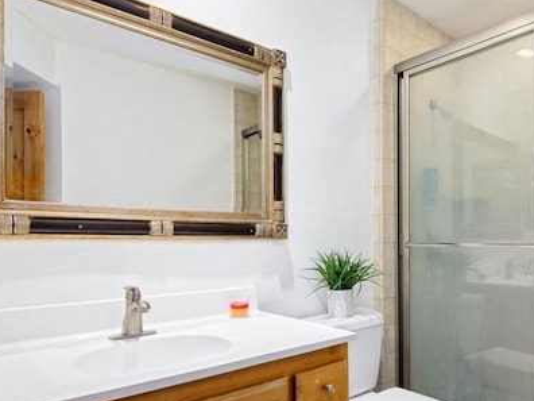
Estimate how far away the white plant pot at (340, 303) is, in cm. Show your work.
Endpoints: (341, 289), (341, 318)
True span ≈ 11.7 cm
Span in pixels = 318 - 289 = 29 px
Focal length ≈ 420 px
Depth = focal length * true span / span in pixels = 420 * 11.7 / 29 = 169.4 cm
